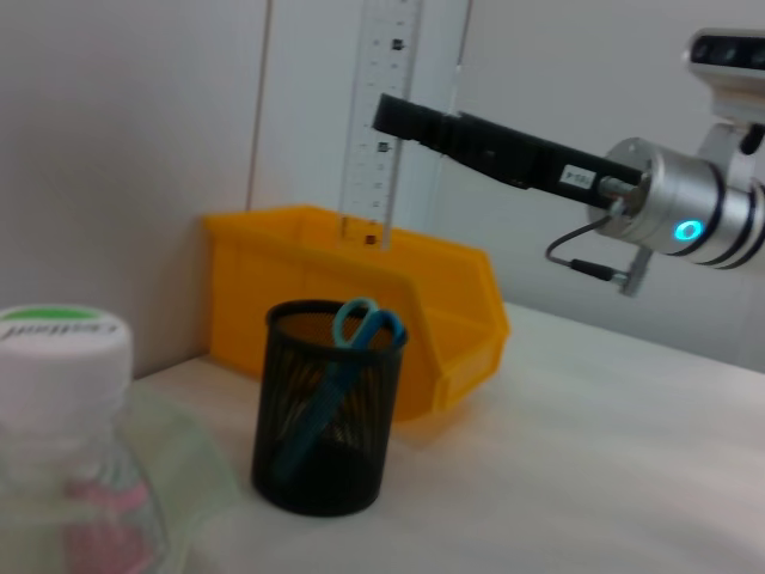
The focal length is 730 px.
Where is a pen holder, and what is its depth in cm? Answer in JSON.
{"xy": [328, 395], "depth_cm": 39.1}
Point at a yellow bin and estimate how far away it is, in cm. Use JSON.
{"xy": [275, 256], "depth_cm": 53.2}
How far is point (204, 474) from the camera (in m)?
0.351
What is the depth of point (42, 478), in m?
0.154
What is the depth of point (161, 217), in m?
0.525
